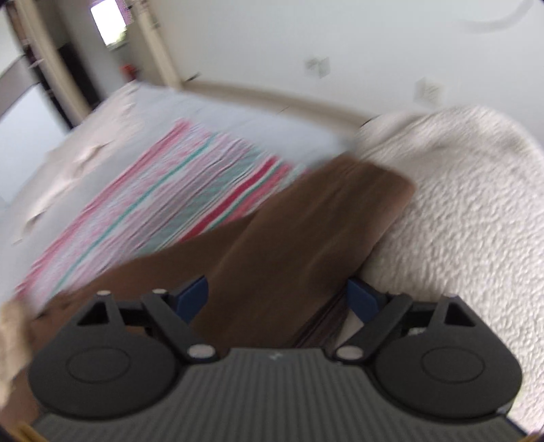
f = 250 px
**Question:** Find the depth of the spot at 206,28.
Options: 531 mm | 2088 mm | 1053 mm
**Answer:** 1053 mm

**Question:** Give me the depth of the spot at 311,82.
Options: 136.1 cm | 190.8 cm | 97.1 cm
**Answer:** 97.1 cm

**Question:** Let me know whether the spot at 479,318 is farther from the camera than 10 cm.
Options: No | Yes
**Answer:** No

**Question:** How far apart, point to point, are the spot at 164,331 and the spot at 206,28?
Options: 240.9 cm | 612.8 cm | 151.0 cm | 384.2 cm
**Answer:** 151.0 cm

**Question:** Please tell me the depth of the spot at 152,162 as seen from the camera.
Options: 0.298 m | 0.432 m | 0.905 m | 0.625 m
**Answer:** 0.432 m

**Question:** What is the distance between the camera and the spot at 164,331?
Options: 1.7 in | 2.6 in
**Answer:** 2.6 in

